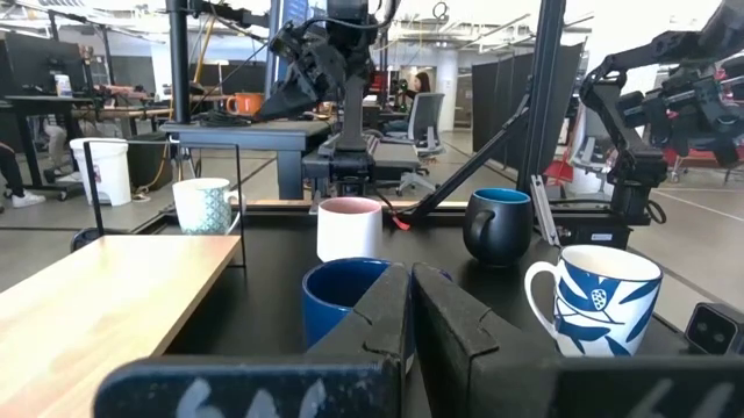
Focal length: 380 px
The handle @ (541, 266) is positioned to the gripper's right.
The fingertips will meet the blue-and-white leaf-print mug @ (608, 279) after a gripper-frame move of 18.5 cm right, 10.4 cm down and 17.9 cm forward.
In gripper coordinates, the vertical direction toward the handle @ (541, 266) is down.
